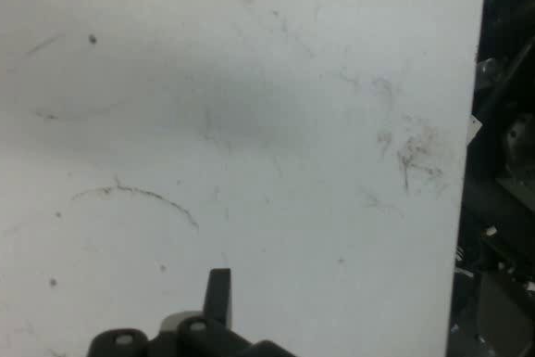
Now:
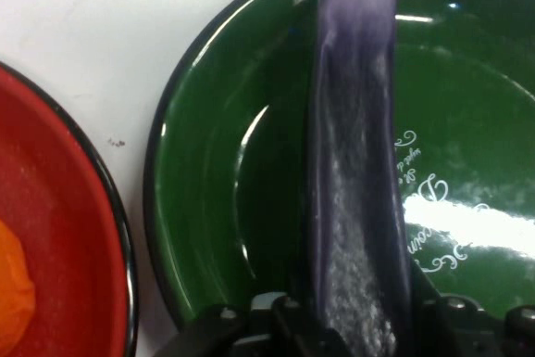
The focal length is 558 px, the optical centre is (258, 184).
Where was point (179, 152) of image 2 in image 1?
out of view
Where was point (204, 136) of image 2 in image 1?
out of view
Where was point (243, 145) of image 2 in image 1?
out of view
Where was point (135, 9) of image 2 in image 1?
out of view
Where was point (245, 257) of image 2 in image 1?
out of view
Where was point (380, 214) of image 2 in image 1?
out of view
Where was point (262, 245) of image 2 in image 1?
out of view
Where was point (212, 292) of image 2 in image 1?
out of view
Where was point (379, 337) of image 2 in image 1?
out of view
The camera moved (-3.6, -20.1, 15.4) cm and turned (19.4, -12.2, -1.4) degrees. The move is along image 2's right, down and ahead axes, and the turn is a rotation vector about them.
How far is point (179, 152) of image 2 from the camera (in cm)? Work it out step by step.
Same point in image 1: out of view, so can't triangulate
Depth by eye ≈ 22.3 cm
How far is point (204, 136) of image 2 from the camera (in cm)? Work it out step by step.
Same point in image 1: out of view, so can't triangulate
Depth by eye ≈ 23.6 cm
